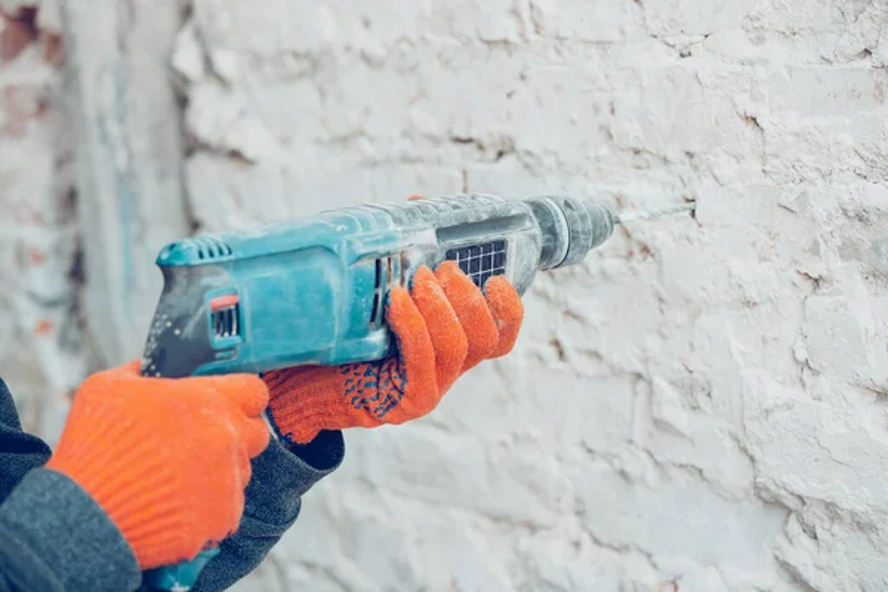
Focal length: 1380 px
farther from lens, the drill air vent located at 194,252 or the drill bit = the drill bit
the drill ventilation slot located at 381,290 distance from viewpoint = 93 centimetres
straight-line distance the drill ventilation slot located at 381,290 to the drill air vent located at 194,252 = 13 centimetres
distance between the spot at pixel 850,14 and the spot at pixel 273,286 = 46 centimetres
